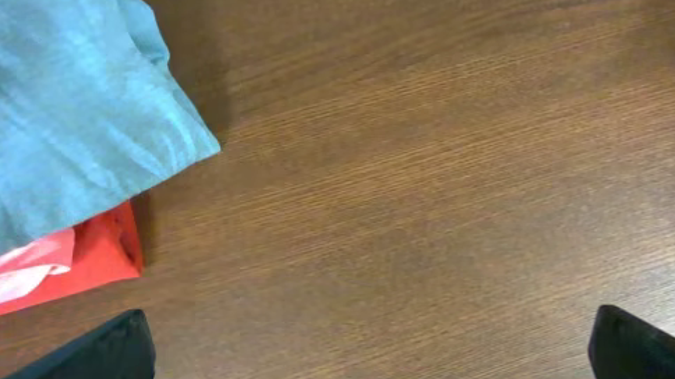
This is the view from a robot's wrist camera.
Q1. What's the as-the-crow-flies distance from point <414, 321> to point <561, 337> in inches? Roughly is fine.
A1. about 3 inches

Q2. Quick sanity check: point <120, 282> more than 7 inches out from the camera? Yes or no?
A2. yes

Q3. Compute the depth of point <99, 362> in camera coordinates. (Unit: inches) Roughly is fine.
A3. about 3 inches

Q4. How far is point <414, 321> from where the picture was taken in inches? Roughly is fine.
A4. about 11 inches

Q5. Distance from point <99, 362> to point <42, 195> in inches? Roughly is fine.
A5. about 7 inches

Q6. What's the as-the-crow-flies distance from point <120, 282> to point <382, 144> in inches? Roughly is fine.
A6. about 7 inches

